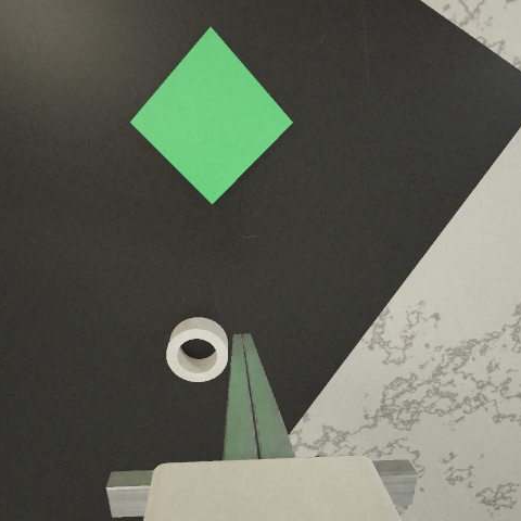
> gripper to the tile move?? left right up down fwd back
(Unit: inches)
0.7 inches to the left, 4.9 inches up and 2.9 inches forward to get there.
> As viewed from the wrist camera, by how much is the roll of tape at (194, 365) above or below the gripper's line, in inches?
About 2.6 inches down.
> Compute the lateral displacement of the roll of tape from the center of the fingertips. (Unit: inches)
It's 1.3 inches to the left.
> tool tip to the surface at (314, 359), in tool frame
(Unit: inches)
2.7 inches to the right, 2.7 inches down and 3.1 inches forward to reach the surface at (314, 359).
